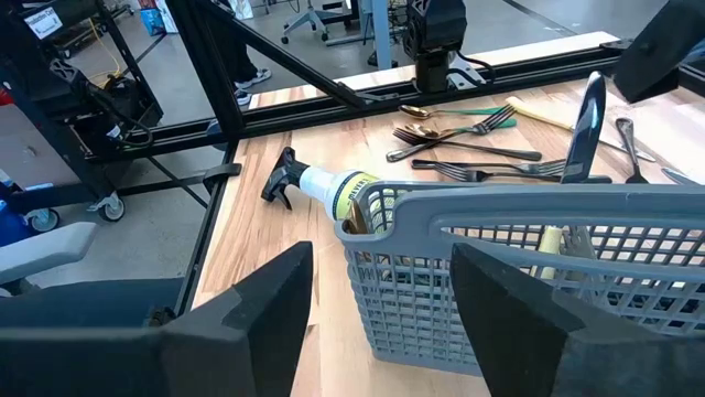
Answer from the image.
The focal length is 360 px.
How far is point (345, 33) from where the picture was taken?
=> Close to 10.6 feet.
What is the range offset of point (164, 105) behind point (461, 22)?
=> 6.5 feet, approximately.
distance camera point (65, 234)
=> The camera is 2.1 feet from point (65, 234).
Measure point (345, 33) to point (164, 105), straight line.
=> About 5.5 feet apart.
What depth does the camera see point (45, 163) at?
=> 5.0 feet, roughly.
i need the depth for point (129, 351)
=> 0.1 feet or so.
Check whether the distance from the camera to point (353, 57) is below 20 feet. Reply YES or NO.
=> YES
